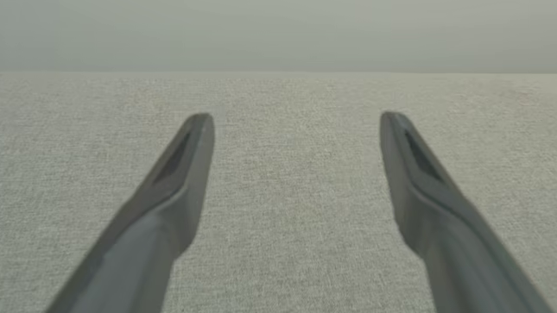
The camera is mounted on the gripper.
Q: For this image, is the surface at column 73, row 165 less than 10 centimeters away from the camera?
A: nope
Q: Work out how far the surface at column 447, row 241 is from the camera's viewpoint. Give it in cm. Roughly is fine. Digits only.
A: 7
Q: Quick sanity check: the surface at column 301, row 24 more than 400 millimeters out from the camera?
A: yep
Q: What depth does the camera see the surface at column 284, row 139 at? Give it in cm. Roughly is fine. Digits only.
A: 31
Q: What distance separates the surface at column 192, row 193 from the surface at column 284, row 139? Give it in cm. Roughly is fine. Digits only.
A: 23
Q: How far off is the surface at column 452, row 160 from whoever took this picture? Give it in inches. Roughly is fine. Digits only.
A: 12
